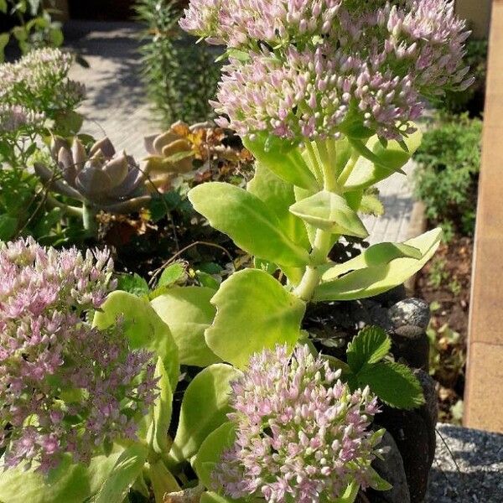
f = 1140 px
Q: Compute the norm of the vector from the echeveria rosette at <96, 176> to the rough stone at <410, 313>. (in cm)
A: 34.3 cm.
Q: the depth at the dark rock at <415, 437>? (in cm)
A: 103.7 cm.
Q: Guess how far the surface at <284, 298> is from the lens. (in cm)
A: 100.8 cm.
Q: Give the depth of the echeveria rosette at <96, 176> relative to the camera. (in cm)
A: 115.4 cm.
